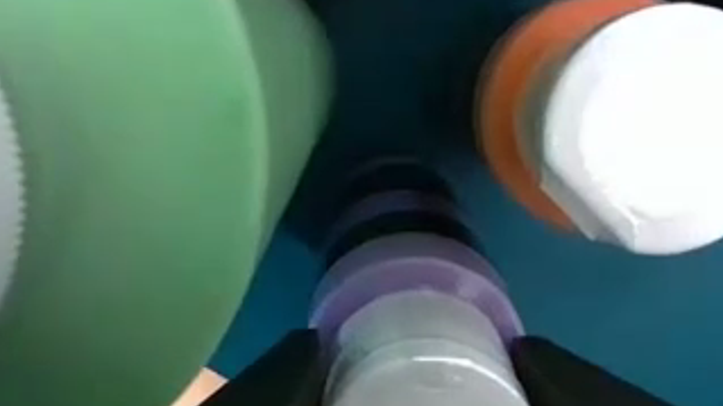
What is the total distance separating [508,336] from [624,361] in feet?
0.329

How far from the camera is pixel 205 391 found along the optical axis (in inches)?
7.39

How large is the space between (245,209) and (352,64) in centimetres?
13.4

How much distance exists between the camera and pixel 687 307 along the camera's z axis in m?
0.187

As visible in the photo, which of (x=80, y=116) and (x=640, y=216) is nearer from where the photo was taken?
(x=80, y=116)

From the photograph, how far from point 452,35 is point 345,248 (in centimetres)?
6.7

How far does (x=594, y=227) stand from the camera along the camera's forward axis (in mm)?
82

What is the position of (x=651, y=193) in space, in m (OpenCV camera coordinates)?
(0.031, -0.001, 0.078)

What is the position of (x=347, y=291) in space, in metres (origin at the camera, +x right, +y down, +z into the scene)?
(-0.002, 0.013, 0.109)

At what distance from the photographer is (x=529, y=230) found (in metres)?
0.183

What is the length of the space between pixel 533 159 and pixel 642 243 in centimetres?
1.5

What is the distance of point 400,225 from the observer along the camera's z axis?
0.425ft

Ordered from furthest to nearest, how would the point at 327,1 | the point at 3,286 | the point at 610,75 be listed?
the point at 327,1
the point at 610,75
the point at 3,286

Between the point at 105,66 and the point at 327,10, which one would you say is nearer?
the point at 105,66

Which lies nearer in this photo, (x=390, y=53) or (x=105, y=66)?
(x=105, y=66)

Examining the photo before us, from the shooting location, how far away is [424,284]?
0.346 ft

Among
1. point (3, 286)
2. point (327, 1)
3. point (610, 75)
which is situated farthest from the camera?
point (327, 1)

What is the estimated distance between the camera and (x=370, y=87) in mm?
176

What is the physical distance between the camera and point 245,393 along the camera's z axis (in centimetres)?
8.3

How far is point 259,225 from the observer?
0.152ft

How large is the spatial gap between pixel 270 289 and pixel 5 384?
0.467 ft

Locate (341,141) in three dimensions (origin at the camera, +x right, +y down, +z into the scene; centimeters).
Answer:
(-0.5, -1.5, 17.8)

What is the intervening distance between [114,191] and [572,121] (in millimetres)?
52
